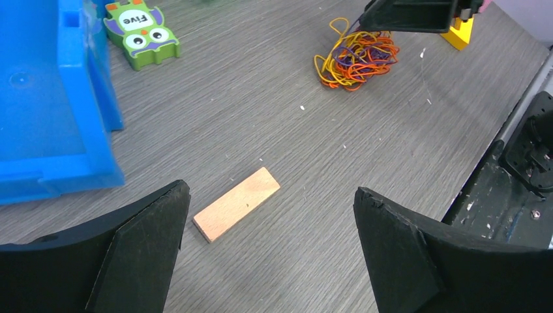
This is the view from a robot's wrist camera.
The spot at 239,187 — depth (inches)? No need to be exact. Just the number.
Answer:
9
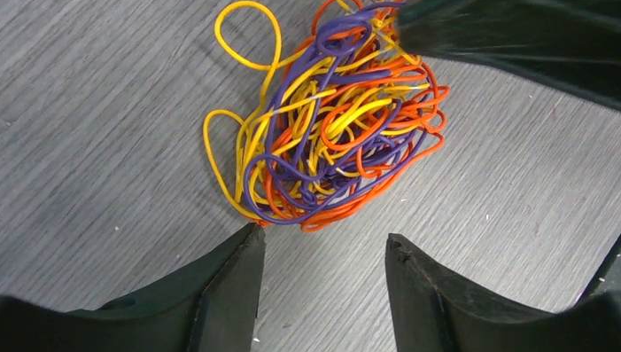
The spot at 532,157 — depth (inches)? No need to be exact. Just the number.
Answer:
9
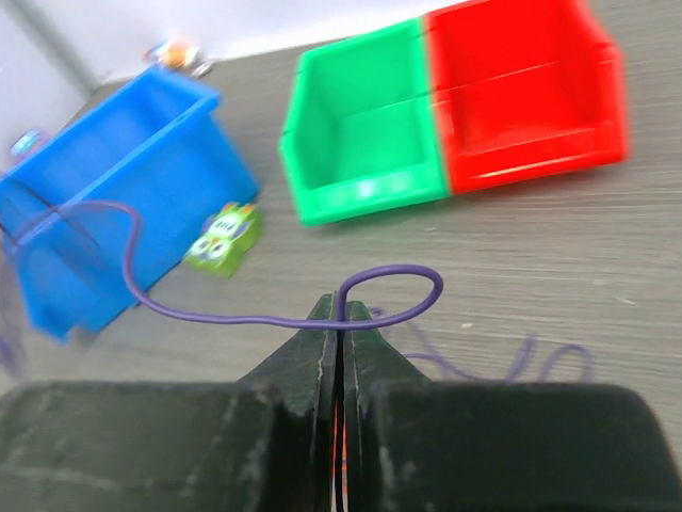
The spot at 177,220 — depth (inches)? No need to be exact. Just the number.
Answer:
17
